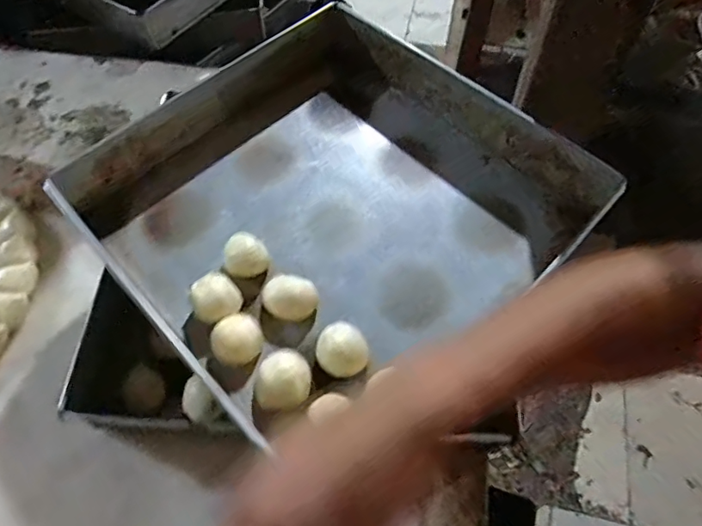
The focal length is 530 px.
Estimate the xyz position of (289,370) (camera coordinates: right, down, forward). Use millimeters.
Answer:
(-54, 91, 470)

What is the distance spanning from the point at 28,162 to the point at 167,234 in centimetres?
29.8

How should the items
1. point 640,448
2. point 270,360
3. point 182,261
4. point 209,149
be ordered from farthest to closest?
point 640,448 → point 209,149 → point 182,261 → point 270,360

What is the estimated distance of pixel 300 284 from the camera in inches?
20.22

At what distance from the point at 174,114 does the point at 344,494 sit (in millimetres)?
470

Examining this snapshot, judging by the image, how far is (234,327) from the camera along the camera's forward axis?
0.49 meters

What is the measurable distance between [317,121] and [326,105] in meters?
0.03

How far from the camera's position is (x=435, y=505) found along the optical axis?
1.682ft

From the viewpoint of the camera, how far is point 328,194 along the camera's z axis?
1.935ft

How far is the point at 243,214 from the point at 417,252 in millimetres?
194

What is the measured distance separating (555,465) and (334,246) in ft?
3.45

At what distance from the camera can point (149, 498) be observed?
0.52 metres

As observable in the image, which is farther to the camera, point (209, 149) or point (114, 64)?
point (114, 64)

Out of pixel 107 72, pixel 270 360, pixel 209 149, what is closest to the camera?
pixel 270 360

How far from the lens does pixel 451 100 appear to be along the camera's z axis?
0.60 m

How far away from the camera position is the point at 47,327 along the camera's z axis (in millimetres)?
573

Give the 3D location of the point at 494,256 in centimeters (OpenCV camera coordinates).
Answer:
(14.6, -0.9, 54.3)

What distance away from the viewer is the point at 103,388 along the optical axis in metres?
0.54

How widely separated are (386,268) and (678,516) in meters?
1.18

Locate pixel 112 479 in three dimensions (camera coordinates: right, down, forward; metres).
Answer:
(-0.227, 0.202, 0.518)

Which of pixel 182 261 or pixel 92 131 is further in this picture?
pixel 92 131

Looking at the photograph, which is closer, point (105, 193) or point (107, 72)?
point (105, 193)

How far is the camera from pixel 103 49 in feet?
2.59
